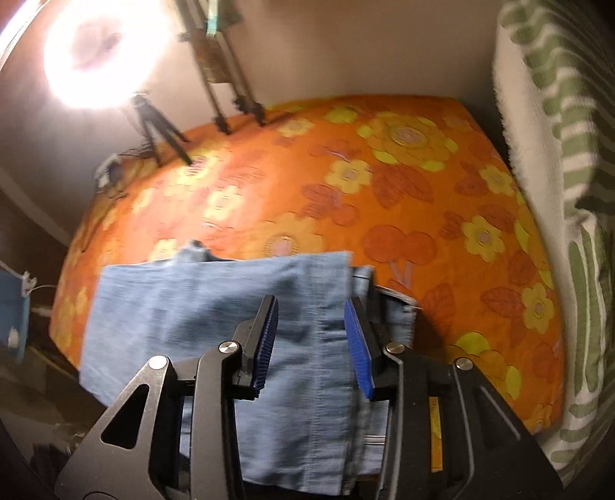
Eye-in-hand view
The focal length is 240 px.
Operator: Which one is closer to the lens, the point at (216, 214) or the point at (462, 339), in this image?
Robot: the point at (462, 339)
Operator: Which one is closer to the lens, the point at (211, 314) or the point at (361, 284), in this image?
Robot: the point at (361, 284)
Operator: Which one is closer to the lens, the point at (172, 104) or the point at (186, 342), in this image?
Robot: the point at (186, 342)
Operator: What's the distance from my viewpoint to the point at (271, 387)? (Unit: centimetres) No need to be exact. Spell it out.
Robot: seventeen centimetres
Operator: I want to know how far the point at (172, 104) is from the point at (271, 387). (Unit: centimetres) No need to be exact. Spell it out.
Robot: sixty-three centimetres
